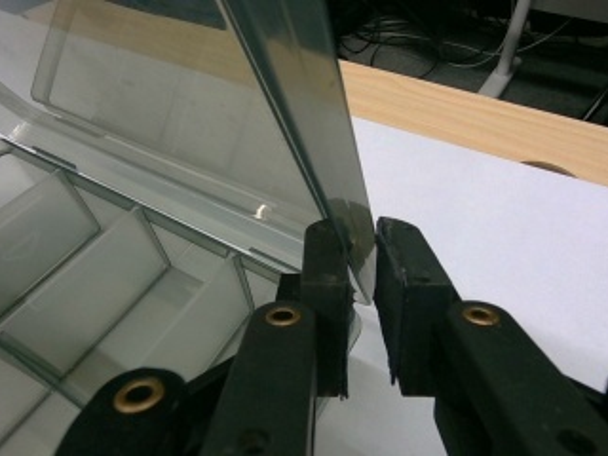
**Is the spot at pixel x=553, y=322 less than 10 cm out from the lens?**
No.

**Which is closer: the spot at pixel x=593, y=88, the spot at pixel x=78, y=276? Reply in plain English.**
The spot at pixel x=78, y=276 is the nearer one.

**Straight-line distance, the spot at pixel x=149, y=322 to the spot at pixel x=593, y=88? Reply in plain English.**
It's about 166.7 cm.

